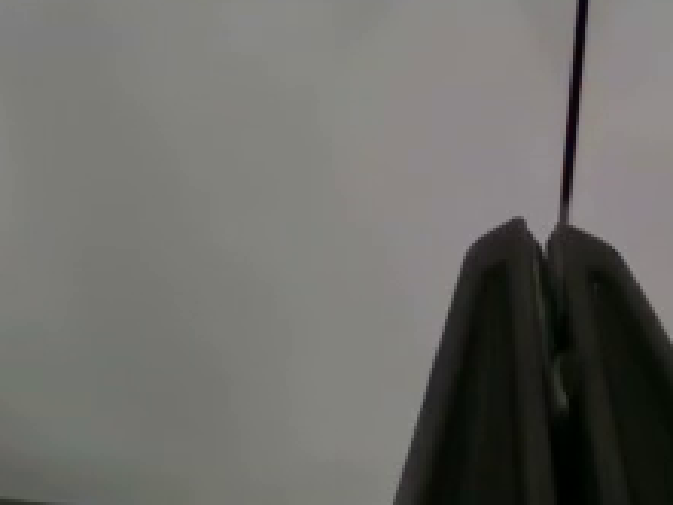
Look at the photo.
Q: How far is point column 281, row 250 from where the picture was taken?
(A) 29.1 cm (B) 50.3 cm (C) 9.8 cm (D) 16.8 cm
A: B
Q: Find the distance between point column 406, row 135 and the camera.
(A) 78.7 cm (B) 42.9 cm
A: B
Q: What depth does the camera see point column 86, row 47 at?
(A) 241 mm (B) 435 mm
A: B
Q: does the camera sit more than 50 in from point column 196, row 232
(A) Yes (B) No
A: B
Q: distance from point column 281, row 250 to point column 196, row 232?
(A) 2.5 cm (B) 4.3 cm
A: B
